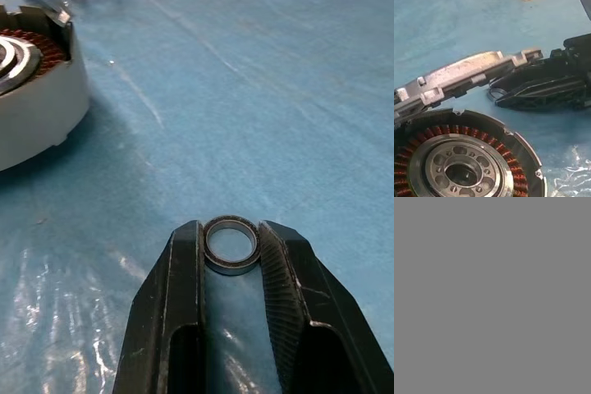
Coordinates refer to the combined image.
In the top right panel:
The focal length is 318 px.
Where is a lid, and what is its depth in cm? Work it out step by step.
Pixel: (447, 80)
Endpoints: (439, 69), (451, 97)
Apparent span = sqrt((451 - 439)**2 + (97 - 69)**2) = 30 px
True span ~ 1.3 cm
Distance from the camera = focal length * true span / apparent span = 318 * 1.3 / 30 = 13.8 cm
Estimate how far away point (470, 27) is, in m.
0.381
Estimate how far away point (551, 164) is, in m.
0.243
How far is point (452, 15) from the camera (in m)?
0.394
